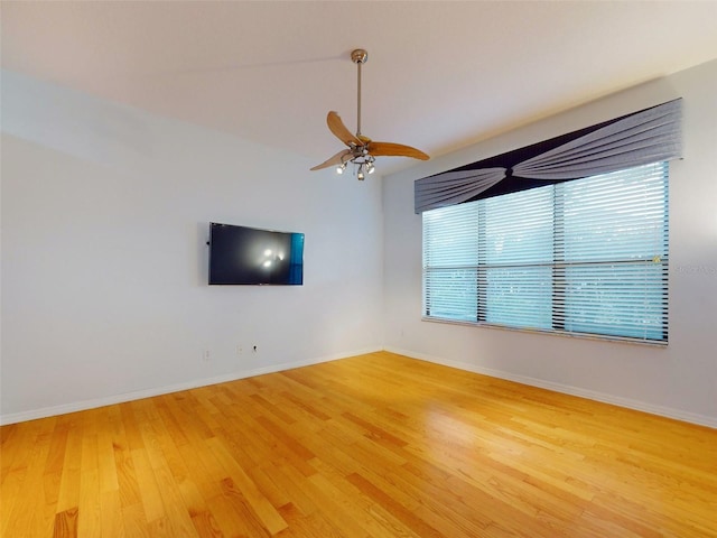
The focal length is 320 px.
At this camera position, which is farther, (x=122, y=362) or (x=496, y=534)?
(x=122, y=362)

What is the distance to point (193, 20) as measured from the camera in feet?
6.88

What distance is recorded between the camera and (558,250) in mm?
3377

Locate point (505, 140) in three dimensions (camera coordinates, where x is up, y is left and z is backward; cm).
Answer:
(155, -178, -380)

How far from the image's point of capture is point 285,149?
13.7 ft

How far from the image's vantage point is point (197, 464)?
2014 mm

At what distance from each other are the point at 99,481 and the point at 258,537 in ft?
3.72

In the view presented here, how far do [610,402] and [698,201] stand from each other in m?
1.92

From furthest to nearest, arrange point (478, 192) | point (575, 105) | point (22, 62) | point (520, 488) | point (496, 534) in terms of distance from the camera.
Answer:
point (478, 192) > point (575, 105) > point (22, 62) > point (520, 488) > point (496, 534)

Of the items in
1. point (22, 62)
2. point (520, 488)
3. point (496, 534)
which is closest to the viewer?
point (496, 534)

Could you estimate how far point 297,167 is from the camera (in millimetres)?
4309

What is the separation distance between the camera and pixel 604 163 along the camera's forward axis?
302 centimetres

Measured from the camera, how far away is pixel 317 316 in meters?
4.50

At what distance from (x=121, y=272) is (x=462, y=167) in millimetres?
4127

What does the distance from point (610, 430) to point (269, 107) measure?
4.11m

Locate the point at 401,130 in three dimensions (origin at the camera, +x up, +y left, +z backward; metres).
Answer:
(1.60, -0.50, -3.64)

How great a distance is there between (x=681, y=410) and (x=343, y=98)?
3998 millimetres

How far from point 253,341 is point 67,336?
1715 millimetres

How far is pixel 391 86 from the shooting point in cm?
280

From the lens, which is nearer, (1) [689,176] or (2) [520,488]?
(2) [520,488]

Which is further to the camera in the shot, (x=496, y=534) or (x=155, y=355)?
(x=155, y=355)

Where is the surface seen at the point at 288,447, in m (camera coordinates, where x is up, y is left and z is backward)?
(-1.25, 0.49, -2.21)

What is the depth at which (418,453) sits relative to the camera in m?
2.13
